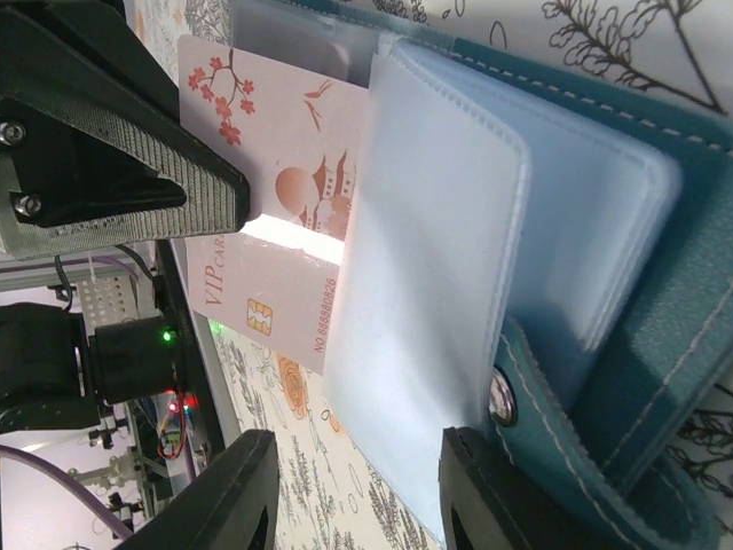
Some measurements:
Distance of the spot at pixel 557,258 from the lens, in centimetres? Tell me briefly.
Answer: The distance from the camera to the spot at pixel 557,258 is 7cm.
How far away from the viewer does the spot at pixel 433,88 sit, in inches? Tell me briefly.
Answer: The camera is separated from the spot at pixel 433,88 by 3in.
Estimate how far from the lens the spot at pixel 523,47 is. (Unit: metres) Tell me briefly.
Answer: Relative to the camera, the spot at pixel 523,47 sits at a depth of 0.08m.
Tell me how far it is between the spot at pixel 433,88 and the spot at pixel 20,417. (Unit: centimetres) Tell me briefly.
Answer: distance from the spot at pixel 433,88 to the spot at pixel 20,417 is roughly 36cm
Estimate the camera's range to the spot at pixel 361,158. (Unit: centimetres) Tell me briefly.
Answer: The spot at pixel 361,158 lies at roughly 11cm from the camera.
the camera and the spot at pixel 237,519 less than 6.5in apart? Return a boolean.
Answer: true
